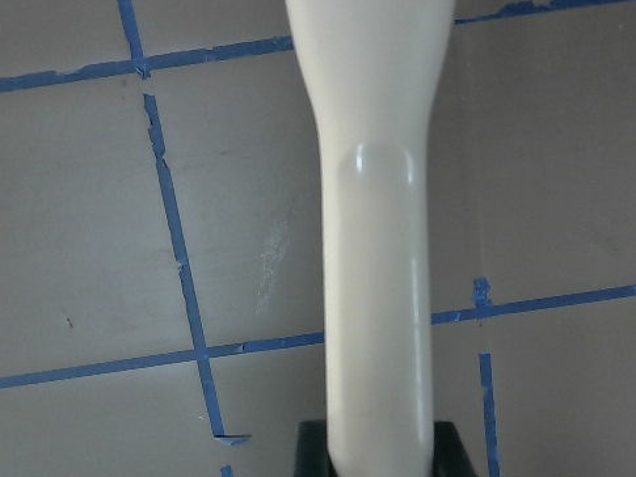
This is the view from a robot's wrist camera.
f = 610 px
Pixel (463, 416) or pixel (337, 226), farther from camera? pixel (463, 416)
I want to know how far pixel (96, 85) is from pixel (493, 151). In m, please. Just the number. 0.309
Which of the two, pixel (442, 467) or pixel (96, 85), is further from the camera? pixel (96, 85)
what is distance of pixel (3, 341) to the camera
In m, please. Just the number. 0.511
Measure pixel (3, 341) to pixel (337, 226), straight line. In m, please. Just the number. 0.468
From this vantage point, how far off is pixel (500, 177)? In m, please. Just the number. 0.484
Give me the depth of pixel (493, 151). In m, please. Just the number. 0.479
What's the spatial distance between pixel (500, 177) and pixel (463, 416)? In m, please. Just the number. 0.215
